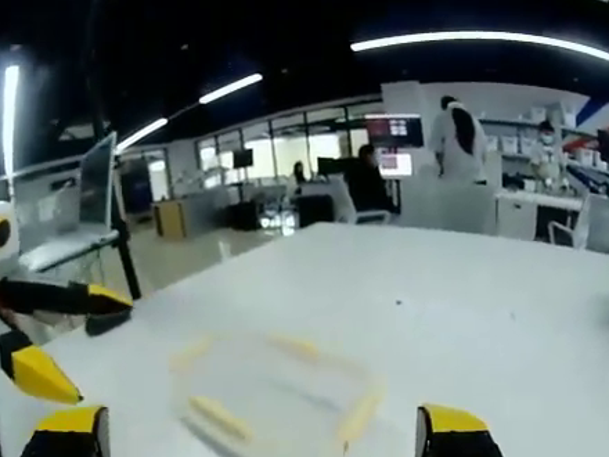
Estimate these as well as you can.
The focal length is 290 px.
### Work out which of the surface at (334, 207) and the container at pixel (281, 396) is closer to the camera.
container at pixel (281, 396)

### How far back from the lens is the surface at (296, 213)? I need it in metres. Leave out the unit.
4.79

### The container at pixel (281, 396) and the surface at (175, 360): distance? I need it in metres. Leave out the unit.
0.17

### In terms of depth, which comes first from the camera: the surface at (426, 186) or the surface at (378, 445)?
surface at (378, 445)

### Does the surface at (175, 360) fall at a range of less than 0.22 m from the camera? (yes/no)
No.

